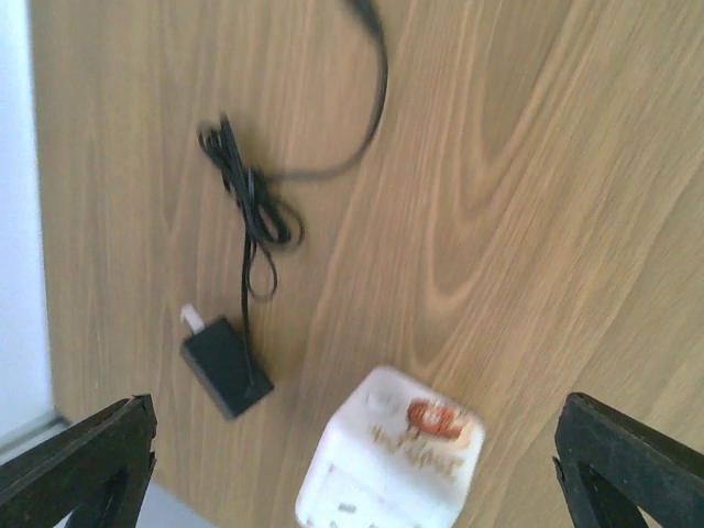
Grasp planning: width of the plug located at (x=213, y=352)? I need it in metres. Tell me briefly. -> Approximately 0.03 metres.
